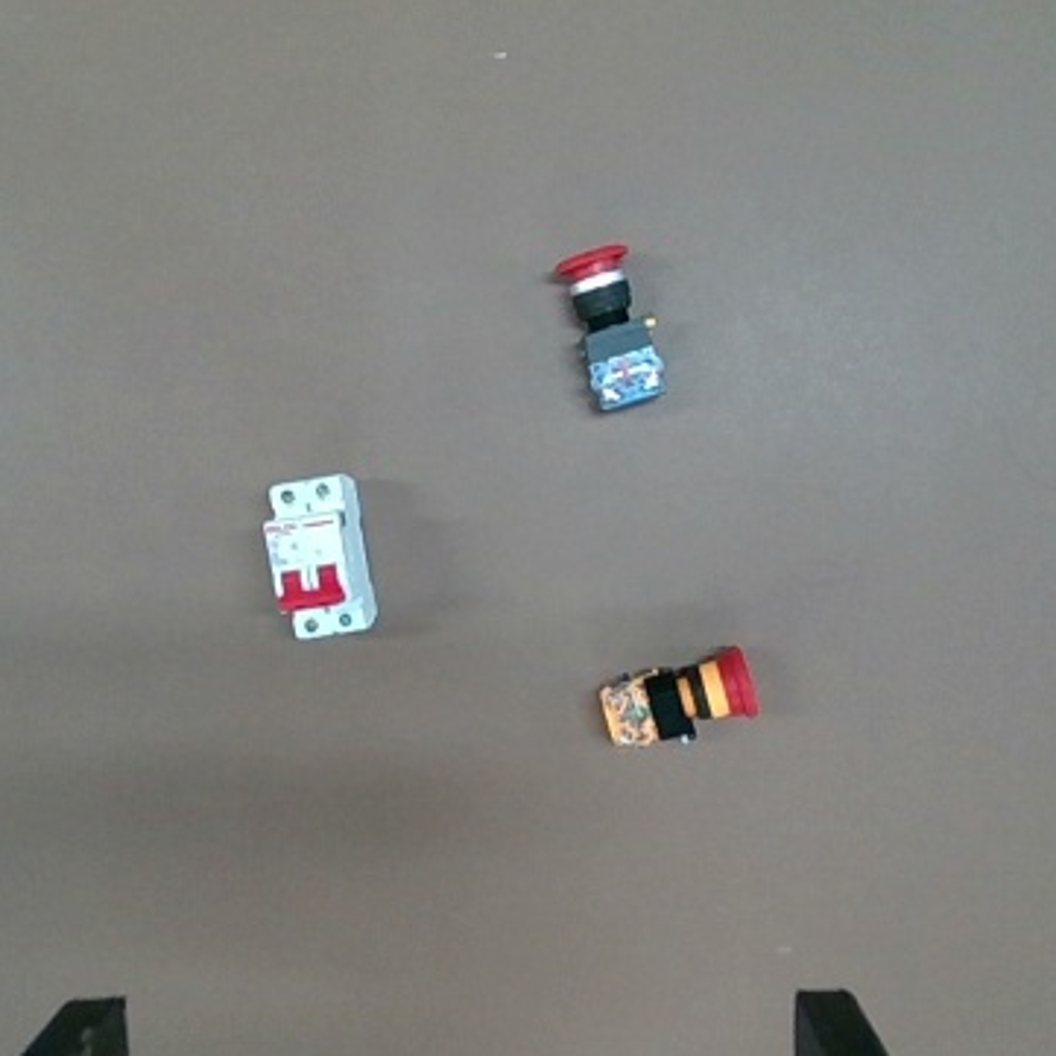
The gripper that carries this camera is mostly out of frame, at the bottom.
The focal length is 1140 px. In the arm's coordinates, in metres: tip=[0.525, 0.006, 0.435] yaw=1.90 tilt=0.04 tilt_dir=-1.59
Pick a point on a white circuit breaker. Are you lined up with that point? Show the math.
White circuit breaker: at (317, 551)
Going straight down, the gripper lands at: (541, 629)
Offset right in the picture ~ -0.103 m
Offset up in the picture ~ 0.047 m
Picture right, in the arm's axes = (cos(yaw), sin(yaw)) = (cos(1.90), sin(1.90)) = (-0.323, 0.946)
Picture up, in the arm's axes = (-sin(yaw), cos(yaw)) = (-0.946, -0.323)
Move = offset right * picture right + offset up * picture up = -0.103 * (-0.323, 0.946) + 0.047 * (-0.946, -0.323) = (-0.011, -0.113) m
Target = tip + move = (0.525, 0.006) + (-0.011, -0.113) = (0.514, -0.107) m
Length of the move = sqrt((-0.011)**2 + (-0.113)**2) = 0.114 m
Lined up (within 0.02 m)? 0.114 >= 0.02, so no
